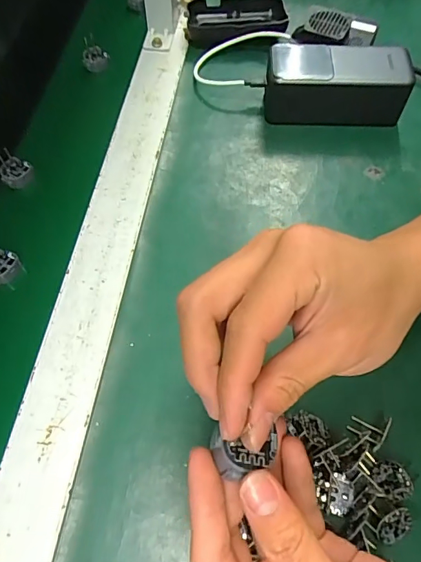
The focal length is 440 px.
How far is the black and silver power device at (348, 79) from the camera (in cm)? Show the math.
Endpoints: (266, 81), (414, 85)
Real span ≈ 14.2 cm
Span in pixels = √((414 − 266)² + (85 − 81)²) = 148 px
Distance = focal length × real span ÷ span in pixels = 440 × 14.2 ÷ 148 = 42.2 cm
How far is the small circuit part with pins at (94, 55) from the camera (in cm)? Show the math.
Endpoints: (91, 33), (91, 72)
Real span ≈ 4.3 cm
Span in pixels = 72 − 33 = 39 px
Distance = focal length × real span ÷ span in pixels = 440 × 4.3 ÷ 39 = 48.5 cm
